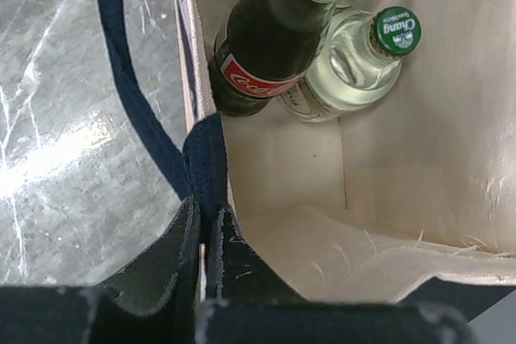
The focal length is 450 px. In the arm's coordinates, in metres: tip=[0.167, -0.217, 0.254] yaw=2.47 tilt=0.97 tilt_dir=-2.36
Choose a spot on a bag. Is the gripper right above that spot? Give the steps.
Bag: pixel (464, 180)
Going straight down, the gripper lands at: (176, 199)
Gap right in the image ~ 0.143 m
Gap up in the image ~ 0.014 m
Image right, in the arm's axes = (cos(yaw), sin(yaw)) = (cos(2.47), sin(2.47)) = (-0.783, 0.622)
Image up, in the arm's axes = (-sin(yaw), cos(yaw)) = (-0.622, -0.783)
Move = gap right * image right + gap up * image up = 0.143 * (-0.783, 0.622) + 0.014 * (-0.622, -0.783) = (-0.121, 0.078) m
Goal = tip + move = (0.167, -0.217) + (-0.121, 0.078) = (0.046, -0.139) m
Distance to move = sqrt((-0.121)**2 + 0.078**2) = 0.144 m
Lined up (within 0.02 m)? 0.144 >= 0.02, so no
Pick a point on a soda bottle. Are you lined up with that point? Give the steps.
Soda bottle: pixel (268, 41)
Going straight down, the gripper lands at: (176, 199)
Gap right in the image ~ 0.034 m
Gap up in the image ~ 0.079 m
Image right, in the arm's axes = (cos(yaw), sin(yaw)) = (cos(2.47), sin(2.47)) = (-0.783, 0.622)
Image up, in the arm's axes = (-sin(yaw), cos(yaw)) = (-0.622, -0.783)
Move = gap right * image right + gap up * image up = 0.034 * (-0.783, 0.622) + 0.079 * (-0.622, -0.783) = (-0.076, -0.041) m
Goal = tip + move = (0.167, -0.217) + (-0.076, -0.041) = (0.091, -0.258) m
Distance to move = sqrt((-0.076)**2 + (-0.041)**2) = 0.086 m
Lined up (within 0.02 m)? 0.086 >= 0.02, so no
